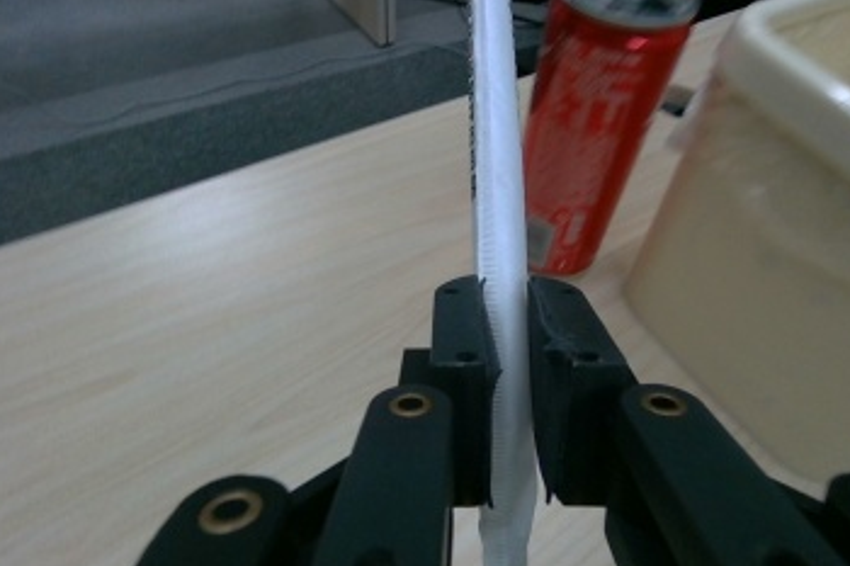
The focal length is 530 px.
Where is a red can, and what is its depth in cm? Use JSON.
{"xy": [615, 35], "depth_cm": 19.0}
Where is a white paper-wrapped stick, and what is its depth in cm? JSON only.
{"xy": [503, 525], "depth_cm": 9.0}
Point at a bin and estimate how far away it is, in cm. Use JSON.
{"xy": [802, 287], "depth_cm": 19.4}
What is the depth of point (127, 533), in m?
0.20
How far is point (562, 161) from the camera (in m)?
0.24
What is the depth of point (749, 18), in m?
0.18
